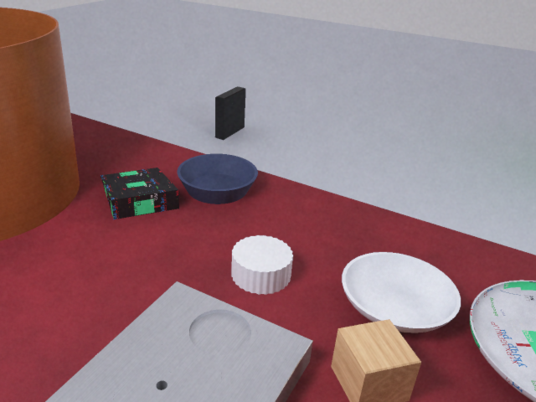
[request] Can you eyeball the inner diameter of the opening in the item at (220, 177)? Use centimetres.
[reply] 9.1
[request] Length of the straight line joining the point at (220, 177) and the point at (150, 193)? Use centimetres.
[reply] 11.6
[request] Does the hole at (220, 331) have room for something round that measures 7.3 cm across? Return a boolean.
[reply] False
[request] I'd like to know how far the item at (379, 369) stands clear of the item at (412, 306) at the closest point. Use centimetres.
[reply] 1.5
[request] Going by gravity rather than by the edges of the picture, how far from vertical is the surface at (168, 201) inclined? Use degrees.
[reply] 0
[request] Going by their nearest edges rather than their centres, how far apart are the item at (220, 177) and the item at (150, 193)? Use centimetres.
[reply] 1.0
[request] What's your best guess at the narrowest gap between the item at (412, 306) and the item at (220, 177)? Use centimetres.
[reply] 16.5
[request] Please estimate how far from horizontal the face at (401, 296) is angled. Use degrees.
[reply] 0
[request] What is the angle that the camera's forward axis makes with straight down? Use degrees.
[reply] 59
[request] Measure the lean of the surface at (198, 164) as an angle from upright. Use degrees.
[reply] 25
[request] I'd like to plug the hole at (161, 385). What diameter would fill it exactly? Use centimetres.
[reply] 0.8
